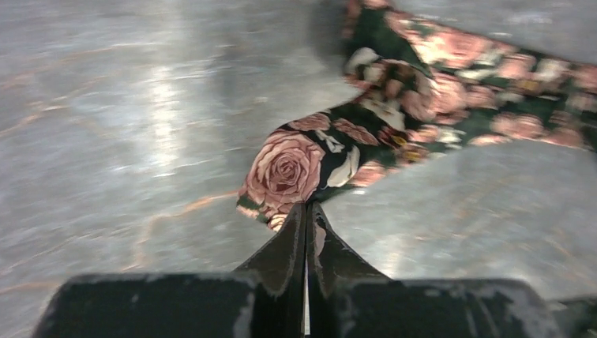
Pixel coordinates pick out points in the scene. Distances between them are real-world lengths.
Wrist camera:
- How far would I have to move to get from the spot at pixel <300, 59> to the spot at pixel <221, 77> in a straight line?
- Measured point to point, the spot at pixel <300, 59> and the spot at pixel <221, 77> are 4.9cm apart.
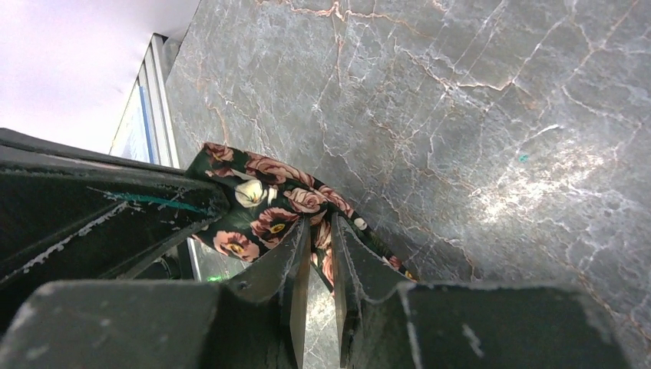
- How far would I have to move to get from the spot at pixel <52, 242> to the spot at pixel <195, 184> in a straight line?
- Measured point to point, the spot at pixel <52, 242> and the spot at pixel <195, 184> are 4.8cm apart.
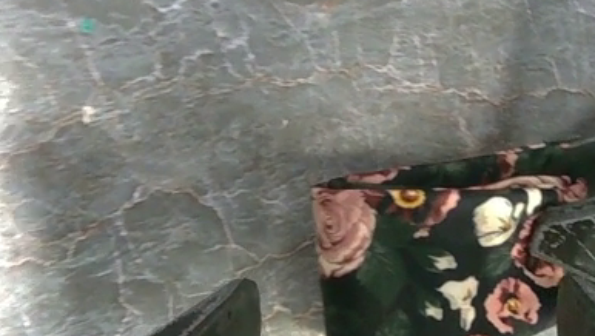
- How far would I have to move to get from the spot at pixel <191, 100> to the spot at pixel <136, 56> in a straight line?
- Measured point to point, the spot at pixel <191, 100> and the spot at pixel <136, 56> are 1.5cm apart.
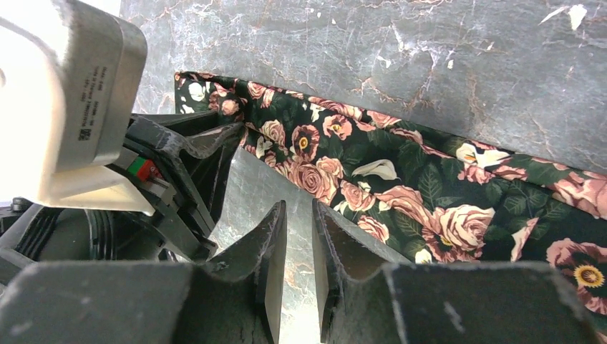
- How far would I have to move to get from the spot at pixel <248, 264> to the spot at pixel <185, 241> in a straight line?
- Measured point to point, the spot at pixel <248, 264> and the spot at pixel <185, 241> are 9.4cm apart.
